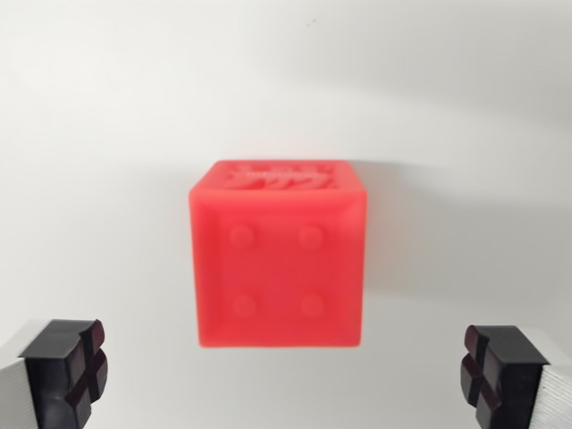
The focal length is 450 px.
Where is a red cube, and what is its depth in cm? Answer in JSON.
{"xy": [279, 225], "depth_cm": 14.1}
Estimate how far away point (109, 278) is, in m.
0.20
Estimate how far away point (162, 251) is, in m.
0.19
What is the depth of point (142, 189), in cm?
18.4
